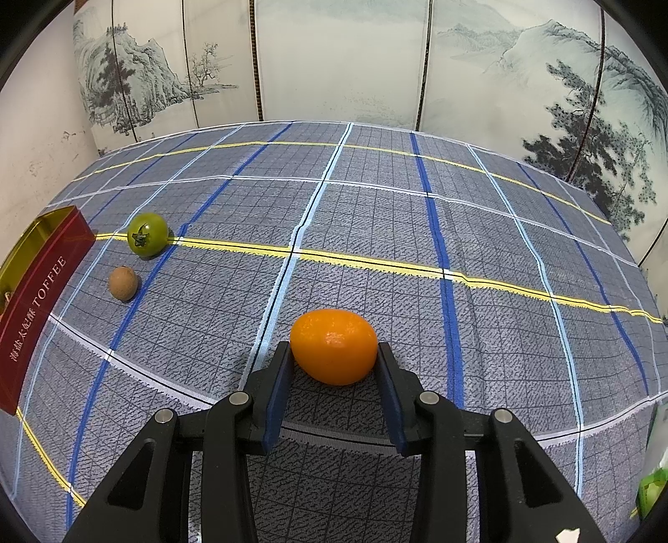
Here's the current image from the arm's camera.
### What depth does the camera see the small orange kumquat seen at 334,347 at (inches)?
Approximately 3.9 in.

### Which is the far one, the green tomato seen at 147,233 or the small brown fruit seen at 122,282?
That would be the green tomato.

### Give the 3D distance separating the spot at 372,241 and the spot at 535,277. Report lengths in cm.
About 14.1 cm apart.

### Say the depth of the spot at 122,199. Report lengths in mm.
Close to 250 mm.

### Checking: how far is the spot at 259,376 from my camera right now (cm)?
Around 8.9 cm.

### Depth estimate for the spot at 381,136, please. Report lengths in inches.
13.5 in from the camera.

